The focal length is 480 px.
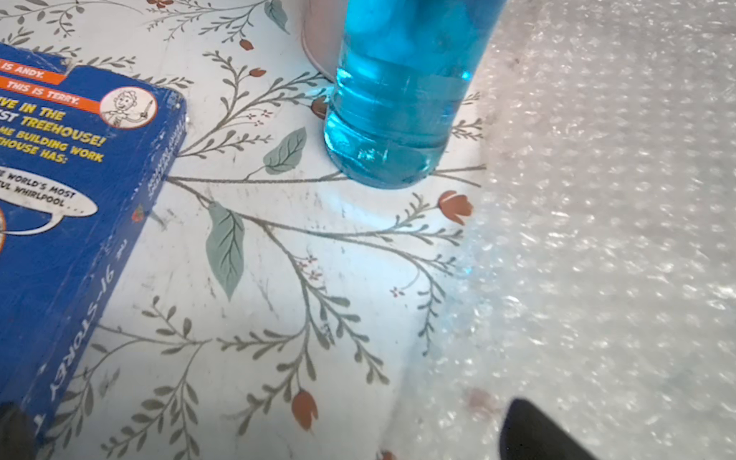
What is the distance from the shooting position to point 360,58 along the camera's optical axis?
17.2 centimetres

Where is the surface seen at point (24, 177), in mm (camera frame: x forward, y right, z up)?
(148, -121, 16)

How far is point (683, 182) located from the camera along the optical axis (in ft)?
0.826

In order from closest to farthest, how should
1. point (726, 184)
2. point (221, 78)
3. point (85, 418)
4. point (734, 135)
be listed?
1. point (85, 418)
2. point (221, 78)
3. point (726, 184)
4. point (734, 135)

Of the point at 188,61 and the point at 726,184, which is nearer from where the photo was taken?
the point at 188,61

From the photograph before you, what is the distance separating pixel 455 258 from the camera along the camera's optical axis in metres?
0.203

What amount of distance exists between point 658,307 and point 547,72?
128 mm

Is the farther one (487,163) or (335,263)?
(487,163)

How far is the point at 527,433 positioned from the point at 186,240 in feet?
0.426

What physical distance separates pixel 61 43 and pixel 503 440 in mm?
255

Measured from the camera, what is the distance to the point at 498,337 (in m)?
0.189

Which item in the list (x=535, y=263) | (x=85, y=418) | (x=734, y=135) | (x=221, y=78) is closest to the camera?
(x=85, y=418)

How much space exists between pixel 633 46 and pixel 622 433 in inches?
8.59

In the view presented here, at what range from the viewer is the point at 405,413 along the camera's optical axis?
168 millimetres

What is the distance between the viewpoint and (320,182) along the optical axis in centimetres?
20.9

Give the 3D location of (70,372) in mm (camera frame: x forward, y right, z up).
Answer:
(142, -93, -42)

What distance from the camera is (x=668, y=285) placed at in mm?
217

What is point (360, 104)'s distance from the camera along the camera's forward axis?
185 mm

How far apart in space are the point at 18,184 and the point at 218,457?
0.107m

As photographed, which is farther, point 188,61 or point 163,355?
point 188,61

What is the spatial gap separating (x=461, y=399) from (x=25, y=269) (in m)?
0.143

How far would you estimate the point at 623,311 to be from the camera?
0.676ft

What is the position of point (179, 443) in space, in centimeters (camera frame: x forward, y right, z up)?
(14.6, -5.7, -5.9)
